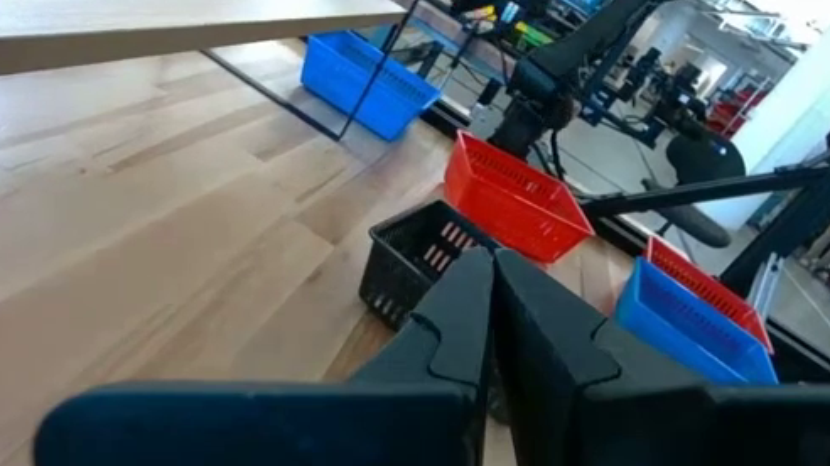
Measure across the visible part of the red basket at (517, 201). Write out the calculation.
Physical span ≈ 15.9 cm
Edge pixels: (448, 167), (581, 240)
Apparent span = √((581 − 448)² + (240 − 167)²) = 152 px
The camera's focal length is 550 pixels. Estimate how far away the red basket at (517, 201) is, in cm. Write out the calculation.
Depth = focal length × physical span ÷ apparent span = 550 × 15.9 ÷ 152 = 57.5 cm
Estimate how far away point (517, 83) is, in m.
0.72
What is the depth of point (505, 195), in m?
0.54
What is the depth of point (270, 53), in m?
0.65
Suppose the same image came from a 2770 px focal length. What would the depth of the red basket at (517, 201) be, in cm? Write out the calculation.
Depth = focal length × physical span ÷ apparent span = 2770 × 15.9 ÷ 152 = 289.8 cm
